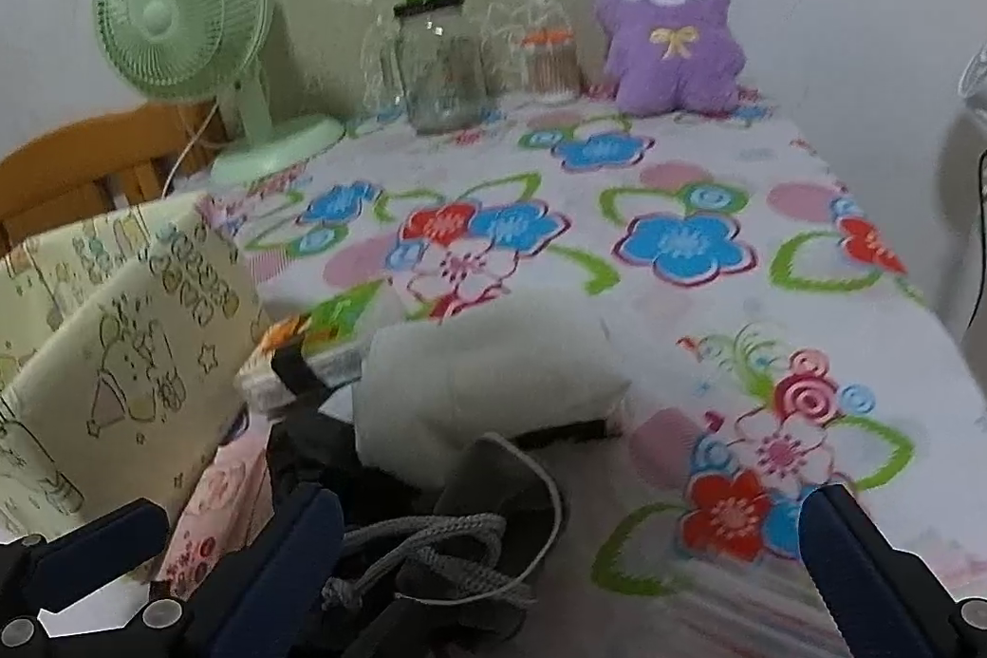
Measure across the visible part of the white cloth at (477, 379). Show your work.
True size ≈ 8.8 cm
Opposite edges: (356, 429), (605, 328)
Size in pixels = √((605 − 356)² + (429 − 328)²) = 269 px
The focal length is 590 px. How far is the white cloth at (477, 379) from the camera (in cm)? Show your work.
Distance from the camera = focal length × true size ÷ size in pixels = 590 × 8.8 ÷ 269 = 19.3 cm
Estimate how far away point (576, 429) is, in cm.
21.9
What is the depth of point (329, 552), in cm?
10.5
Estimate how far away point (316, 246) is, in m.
0.395
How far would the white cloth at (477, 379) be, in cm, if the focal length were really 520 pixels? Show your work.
Distance from the camera = focal length × true size ÷ size in pixels = 520 × 8.8 ÷ 269 = 17.0 cm
